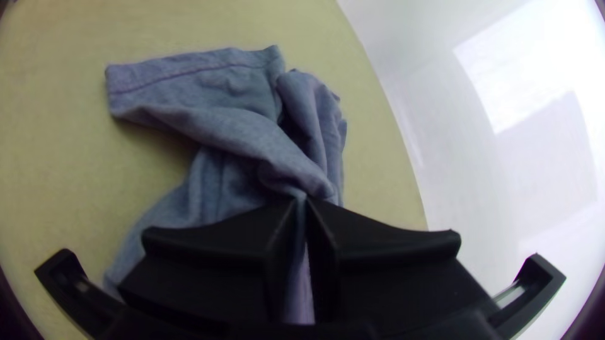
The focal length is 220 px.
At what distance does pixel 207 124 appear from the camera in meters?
0.114

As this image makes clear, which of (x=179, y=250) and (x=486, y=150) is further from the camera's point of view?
(x=486, y=150)

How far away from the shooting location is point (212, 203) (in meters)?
0.105

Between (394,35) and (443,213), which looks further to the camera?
(394,35)

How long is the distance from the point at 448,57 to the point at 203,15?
0.496m

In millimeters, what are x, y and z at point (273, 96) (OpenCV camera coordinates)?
(-22, -36, 157)

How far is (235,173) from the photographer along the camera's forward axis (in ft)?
0.377

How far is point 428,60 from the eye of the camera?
0.433 meters

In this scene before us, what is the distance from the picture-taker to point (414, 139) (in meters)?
0.464

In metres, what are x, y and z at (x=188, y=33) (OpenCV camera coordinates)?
(-0.111, -0.107, 0.167)

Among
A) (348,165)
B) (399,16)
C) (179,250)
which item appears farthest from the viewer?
(399,16)

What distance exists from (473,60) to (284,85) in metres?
0.463

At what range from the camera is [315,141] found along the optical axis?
0.138 m

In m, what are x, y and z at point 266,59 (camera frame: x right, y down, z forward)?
(-0.034, -0.080, 0.190)

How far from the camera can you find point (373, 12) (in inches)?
21.36

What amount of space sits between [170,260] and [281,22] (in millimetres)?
309

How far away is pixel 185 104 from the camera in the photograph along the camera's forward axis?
0.135 meters

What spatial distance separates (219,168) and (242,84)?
75mm

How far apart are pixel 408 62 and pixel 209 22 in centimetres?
47.1

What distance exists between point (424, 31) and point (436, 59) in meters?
0.086

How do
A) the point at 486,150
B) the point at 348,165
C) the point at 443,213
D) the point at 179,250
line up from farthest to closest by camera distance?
1. the point at 443,213
2. the point at 486,150
3. the point at 348,165
4. the point at 179,250

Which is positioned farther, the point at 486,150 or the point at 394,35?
the point at 394,35

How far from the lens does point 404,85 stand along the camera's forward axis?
484 mm
